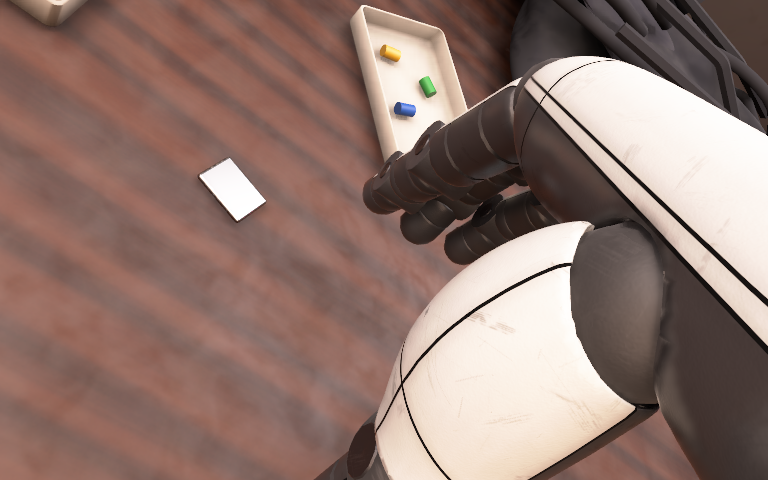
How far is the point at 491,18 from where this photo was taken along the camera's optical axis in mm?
770

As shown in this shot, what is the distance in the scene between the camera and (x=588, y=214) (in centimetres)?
11.6

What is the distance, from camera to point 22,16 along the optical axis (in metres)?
0.407

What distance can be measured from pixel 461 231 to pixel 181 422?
0.685 feet

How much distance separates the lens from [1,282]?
33.8 cm

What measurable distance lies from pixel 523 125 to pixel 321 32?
46.5 centimetres

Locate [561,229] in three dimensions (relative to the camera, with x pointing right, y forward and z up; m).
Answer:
(0.032, 0.109, 0.002)

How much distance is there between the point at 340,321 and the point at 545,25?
0.452 meters

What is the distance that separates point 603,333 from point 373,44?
0.554 meters

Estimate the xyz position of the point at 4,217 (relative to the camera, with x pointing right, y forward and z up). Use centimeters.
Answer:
(-22.0, 35.2, 1.3)

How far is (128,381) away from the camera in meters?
0.356

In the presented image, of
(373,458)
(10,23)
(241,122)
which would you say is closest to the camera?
(373,458)

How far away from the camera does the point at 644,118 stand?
115 millimetres

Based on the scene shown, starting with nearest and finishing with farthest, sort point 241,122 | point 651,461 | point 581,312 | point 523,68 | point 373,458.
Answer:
point 581,312 → point 373,458 → point 241,122 → point 651,461 → point 523,68

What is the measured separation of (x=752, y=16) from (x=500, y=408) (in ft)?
7.047

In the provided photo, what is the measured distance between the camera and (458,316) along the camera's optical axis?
0.112 metres

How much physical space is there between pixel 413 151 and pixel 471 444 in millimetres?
142

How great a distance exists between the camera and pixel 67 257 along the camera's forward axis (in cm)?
36.3

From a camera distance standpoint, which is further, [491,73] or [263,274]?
[491,73]

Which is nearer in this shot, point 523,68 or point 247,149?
point 247,149

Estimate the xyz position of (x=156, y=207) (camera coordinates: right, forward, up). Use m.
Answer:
(-0.153, 0.409, 0.022)

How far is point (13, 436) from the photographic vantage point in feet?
1.029

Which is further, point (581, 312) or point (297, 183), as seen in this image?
point (297, 183)
